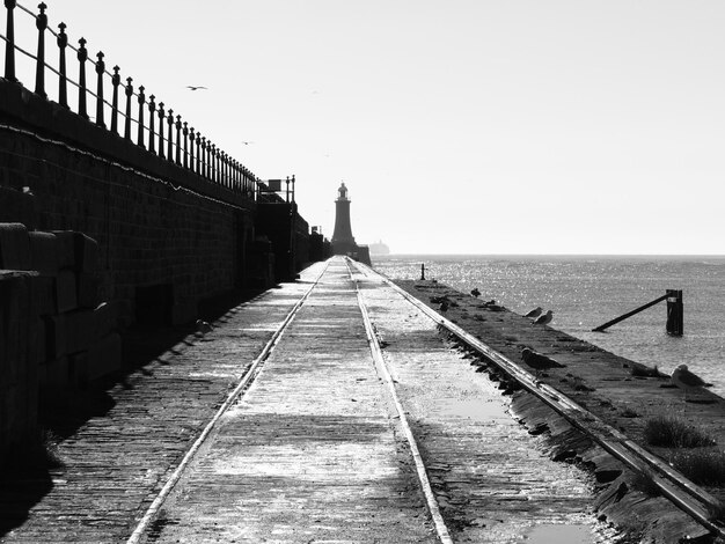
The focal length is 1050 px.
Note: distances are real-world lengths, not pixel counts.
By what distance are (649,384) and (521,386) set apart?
2809mm

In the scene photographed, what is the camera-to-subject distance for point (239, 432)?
35.5 feet

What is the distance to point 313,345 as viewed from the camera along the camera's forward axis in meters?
20.3

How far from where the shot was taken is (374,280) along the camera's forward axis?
60969 mm

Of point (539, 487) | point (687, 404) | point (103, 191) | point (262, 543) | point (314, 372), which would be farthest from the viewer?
point (103, 191)

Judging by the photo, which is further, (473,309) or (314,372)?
(473,309)

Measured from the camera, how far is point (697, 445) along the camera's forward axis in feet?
33.0

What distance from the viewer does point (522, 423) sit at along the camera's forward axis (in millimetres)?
11758

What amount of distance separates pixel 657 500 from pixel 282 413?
551 cm

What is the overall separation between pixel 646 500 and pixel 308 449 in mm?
3527

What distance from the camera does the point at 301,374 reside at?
51.7ft

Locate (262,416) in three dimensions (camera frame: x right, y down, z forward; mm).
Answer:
(-1138, 1639, 11914)

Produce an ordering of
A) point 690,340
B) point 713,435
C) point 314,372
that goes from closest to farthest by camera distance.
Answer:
point 713,435 < point 314,372 < point 690,340

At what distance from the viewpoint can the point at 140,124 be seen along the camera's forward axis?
76.2 feet

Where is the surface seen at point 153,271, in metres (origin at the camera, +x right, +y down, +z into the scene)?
(-4.84, -0.01, 24.28)

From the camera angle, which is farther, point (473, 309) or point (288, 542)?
point (473, 309)

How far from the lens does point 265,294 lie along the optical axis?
39938 mm

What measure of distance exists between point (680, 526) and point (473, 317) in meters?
24.4

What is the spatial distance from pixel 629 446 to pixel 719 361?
32900 mm

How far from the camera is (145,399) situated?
13.0 metres

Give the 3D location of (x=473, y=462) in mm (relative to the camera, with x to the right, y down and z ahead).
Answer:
(1001, 1725, 9492)

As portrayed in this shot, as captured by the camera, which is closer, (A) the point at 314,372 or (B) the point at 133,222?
(A) the point at 314,372

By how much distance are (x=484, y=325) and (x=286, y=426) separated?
1755 cm
